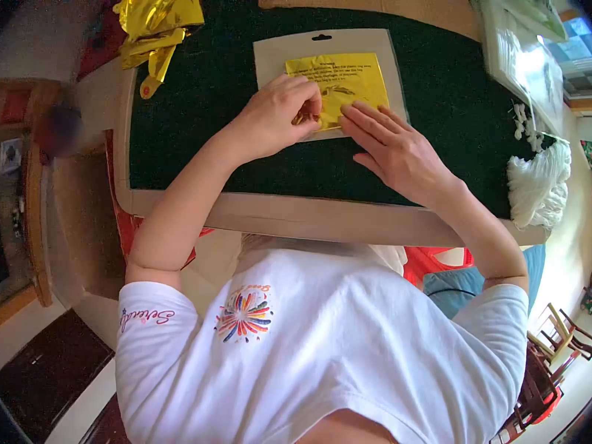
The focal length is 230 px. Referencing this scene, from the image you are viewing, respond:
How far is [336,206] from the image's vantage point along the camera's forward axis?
0.982 ft

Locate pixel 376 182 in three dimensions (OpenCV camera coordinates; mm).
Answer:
(103, -51, 276)

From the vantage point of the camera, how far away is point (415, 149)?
0.711 feet

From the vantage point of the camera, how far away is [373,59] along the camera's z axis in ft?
0.76

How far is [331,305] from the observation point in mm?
228

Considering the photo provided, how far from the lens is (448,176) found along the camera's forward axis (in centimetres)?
21.0

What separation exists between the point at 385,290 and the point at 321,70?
285mm

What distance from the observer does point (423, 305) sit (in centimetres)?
22.5

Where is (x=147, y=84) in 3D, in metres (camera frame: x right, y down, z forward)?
(-0.245, -0.227, 0.263)

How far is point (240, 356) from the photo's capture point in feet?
0.56

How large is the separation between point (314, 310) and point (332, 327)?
0.03m

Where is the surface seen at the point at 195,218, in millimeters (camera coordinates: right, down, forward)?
(-116, -4, 245)

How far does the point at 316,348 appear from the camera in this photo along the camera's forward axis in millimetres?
188

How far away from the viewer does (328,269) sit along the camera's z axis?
0.27 metres
